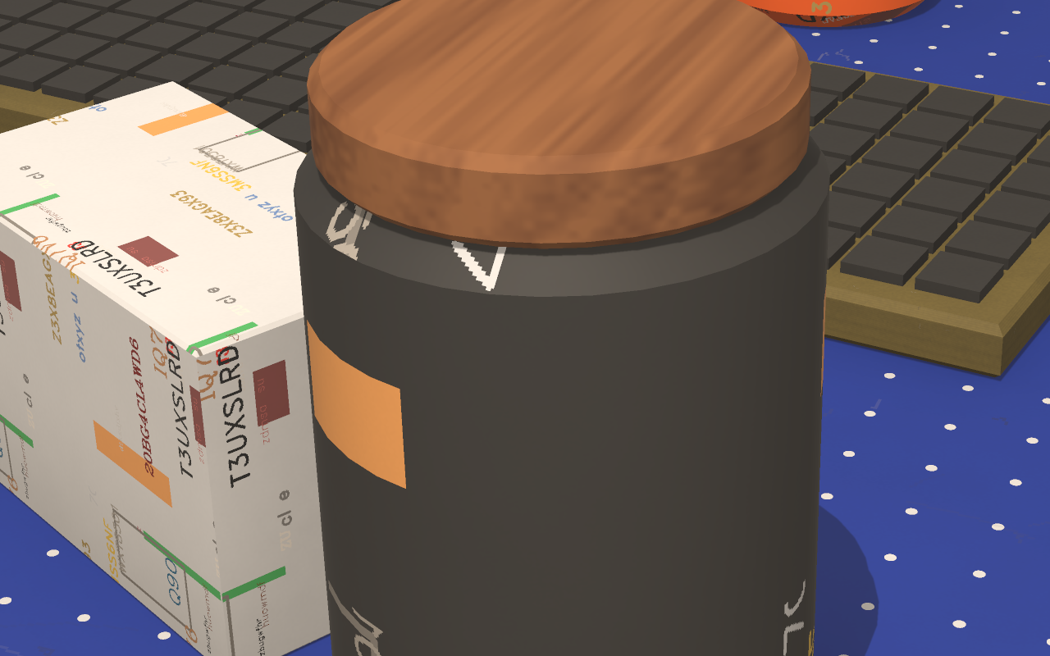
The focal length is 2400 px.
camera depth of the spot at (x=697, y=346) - 35.9 centimeters
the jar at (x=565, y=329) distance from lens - 35.3 centimeters
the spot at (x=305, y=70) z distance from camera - 68.9 centimeters
